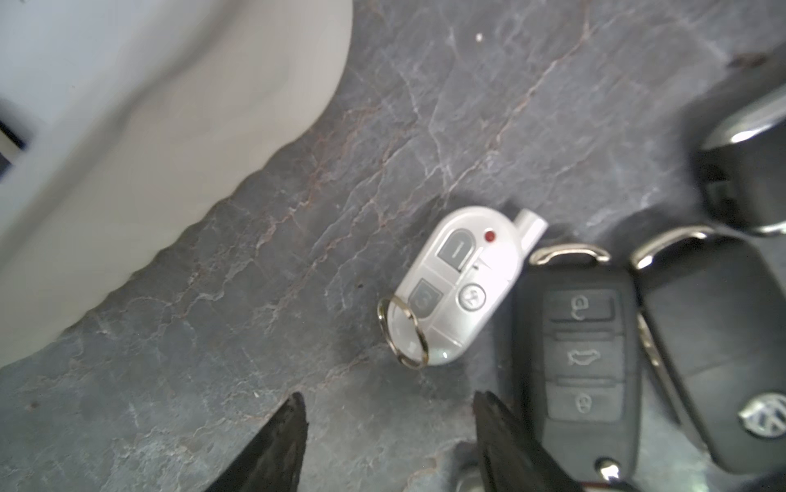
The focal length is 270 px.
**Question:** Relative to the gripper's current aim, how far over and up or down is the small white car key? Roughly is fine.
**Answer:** right by 2 centimeters, up by 4 centimeters

